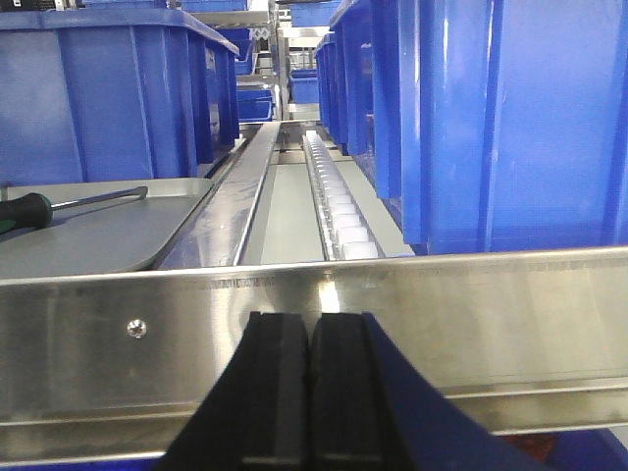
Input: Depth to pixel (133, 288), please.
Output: ~0.222 m.
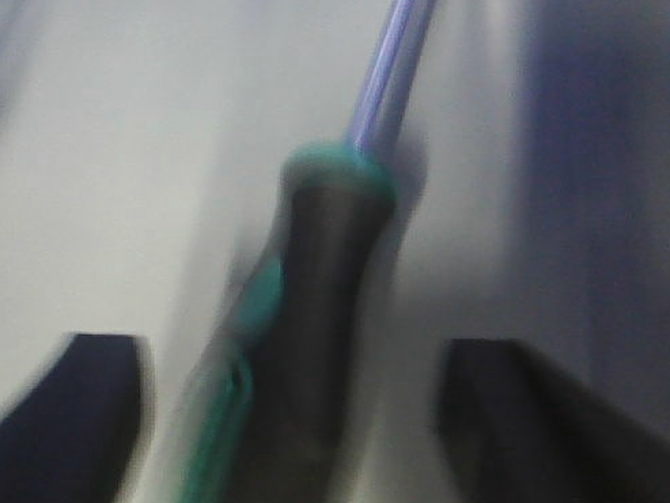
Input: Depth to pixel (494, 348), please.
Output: ~0.102 m.
